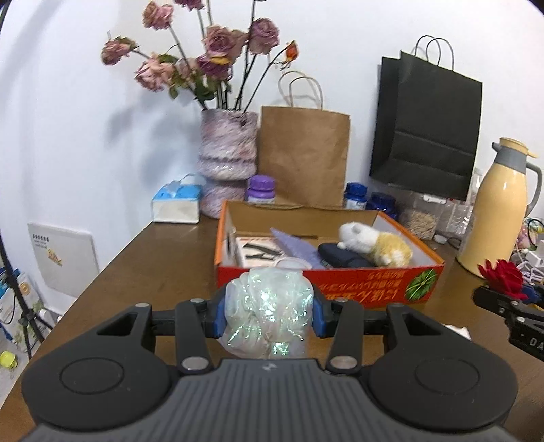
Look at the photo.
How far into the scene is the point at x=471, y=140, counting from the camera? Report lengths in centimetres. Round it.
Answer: Approximately 45 cm
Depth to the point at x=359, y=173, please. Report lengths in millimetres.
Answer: Approximately 622 mm
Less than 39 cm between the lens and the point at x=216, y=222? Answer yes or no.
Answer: No
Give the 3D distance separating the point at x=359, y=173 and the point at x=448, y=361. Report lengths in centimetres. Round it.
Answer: Approximately 63 cm
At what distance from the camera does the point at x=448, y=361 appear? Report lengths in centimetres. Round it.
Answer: Approximately 5 cm
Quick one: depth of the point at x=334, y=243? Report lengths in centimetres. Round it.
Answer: Approximately 42 cm
